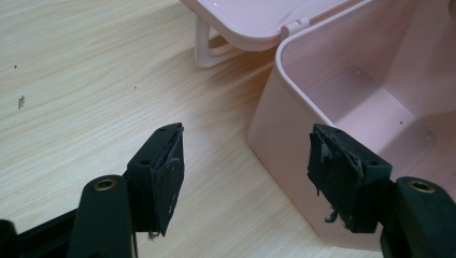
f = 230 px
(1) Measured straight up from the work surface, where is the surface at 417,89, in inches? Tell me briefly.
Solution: It's 1.3 in up.
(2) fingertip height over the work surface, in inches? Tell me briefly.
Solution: I'd estimate 5.2 in.
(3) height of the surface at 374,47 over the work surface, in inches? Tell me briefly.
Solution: Its height is 1.8 in.
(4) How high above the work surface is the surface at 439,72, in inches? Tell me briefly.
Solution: Its height is 2.5 in.
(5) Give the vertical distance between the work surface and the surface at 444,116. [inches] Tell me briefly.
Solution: Its height is 1.2 in.
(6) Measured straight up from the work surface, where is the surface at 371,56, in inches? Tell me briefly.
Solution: It's 1.2 in up.
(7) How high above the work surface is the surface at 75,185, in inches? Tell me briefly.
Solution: It's 0.0 in up.
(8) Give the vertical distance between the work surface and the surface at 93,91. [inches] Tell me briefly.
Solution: Its height is 0.0 in.
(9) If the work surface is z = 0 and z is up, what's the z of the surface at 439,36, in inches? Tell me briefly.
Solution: Its height is 3.5 in.
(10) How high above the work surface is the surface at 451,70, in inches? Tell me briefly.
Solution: It's 2.8 in up.
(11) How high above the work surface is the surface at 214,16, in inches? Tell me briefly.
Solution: It's 4.5 in up.
